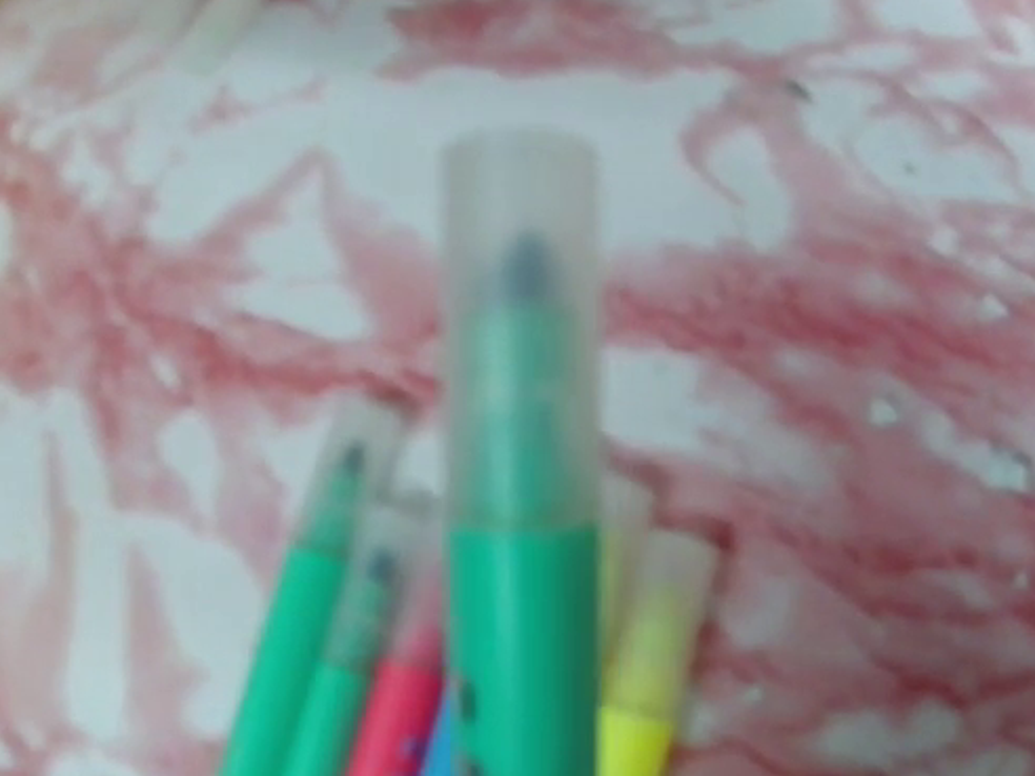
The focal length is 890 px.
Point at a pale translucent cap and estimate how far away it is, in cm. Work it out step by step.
Pixel: (651, 659)
Edge pixels: (638, 714), (686, 535)
Size in pixels = √((686 − 638)² + (714 − 535)²) = 185 px
Real size ≈ 3.6 cm
Depth = focal length × real size / size in pixels = 890 × 3.6 / 185 = 17.3 cm
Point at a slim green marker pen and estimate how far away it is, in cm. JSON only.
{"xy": [318, 743], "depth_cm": 17.8}
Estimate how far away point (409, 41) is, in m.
0.235
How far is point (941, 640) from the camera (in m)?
0.161
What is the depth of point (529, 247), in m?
0.077
